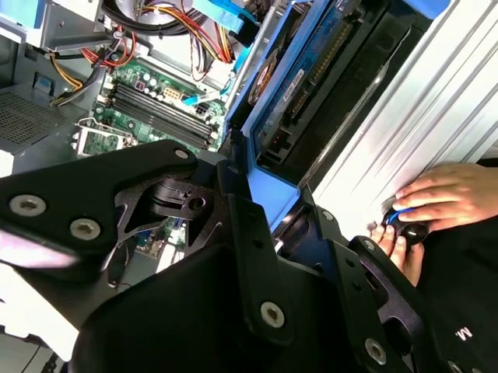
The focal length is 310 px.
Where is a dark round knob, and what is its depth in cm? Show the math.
Location: (406, 227)
Edge pixels: (389, 209), (422, 240)
Size in the image = sqrt((422 - 389)**2 + (240 - 209)**2) = 45 px
True size ~ 6.4 cm
Distance from the camera = focal length * true size / size in the image = 310 * 6.4 / 45 = 44.1 cm
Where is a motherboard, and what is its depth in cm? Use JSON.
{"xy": [147, 109], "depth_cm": 39.9}
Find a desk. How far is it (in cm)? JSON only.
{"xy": [436, 85], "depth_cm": 40.0}
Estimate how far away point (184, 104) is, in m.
0.395
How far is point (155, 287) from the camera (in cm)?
6.5
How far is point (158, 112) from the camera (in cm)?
40.1
